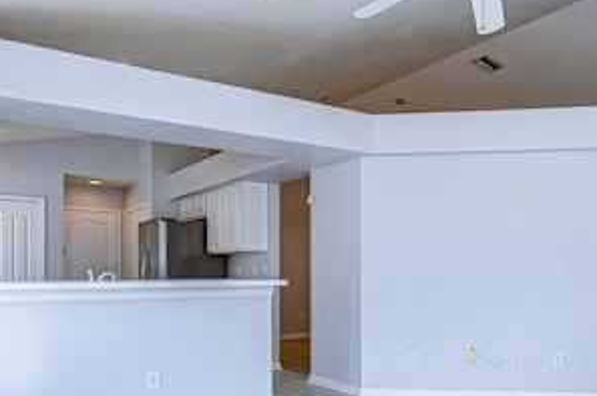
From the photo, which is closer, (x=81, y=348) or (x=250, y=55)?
(x=81, y=348)

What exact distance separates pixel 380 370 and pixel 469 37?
126 inches

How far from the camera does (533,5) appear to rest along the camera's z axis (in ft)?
17.3

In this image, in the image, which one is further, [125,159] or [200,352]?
[125,159]

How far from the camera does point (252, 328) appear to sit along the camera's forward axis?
4526 mm

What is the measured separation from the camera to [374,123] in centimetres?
514

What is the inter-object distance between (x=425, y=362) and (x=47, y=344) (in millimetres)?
2862

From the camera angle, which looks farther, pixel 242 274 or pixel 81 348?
pixel 242 274

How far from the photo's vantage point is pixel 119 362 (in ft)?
13.0

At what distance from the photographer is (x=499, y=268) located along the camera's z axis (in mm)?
4866

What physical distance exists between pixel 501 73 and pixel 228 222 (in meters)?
3.47

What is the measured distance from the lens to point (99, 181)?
813cm

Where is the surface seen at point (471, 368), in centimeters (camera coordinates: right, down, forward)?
(143, 141, 482)

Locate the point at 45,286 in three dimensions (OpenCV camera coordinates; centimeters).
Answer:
(-150, 54, 376)

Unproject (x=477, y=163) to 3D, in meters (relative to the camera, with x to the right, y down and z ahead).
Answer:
(1.48, -0.27, 4.98)

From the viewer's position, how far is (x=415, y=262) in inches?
198

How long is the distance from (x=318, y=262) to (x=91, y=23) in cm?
277

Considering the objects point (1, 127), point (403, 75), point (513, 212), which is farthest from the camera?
point (403, 75)

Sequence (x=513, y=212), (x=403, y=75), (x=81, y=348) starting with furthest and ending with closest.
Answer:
1. (x=403, y=75)
2. (x=513, y=212)
3. (x=81, y=348)

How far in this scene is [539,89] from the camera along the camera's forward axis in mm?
7015

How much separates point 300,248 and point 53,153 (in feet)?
12.4

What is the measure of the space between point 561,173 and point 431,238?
116cm

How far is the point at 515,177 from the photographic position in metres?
4.89
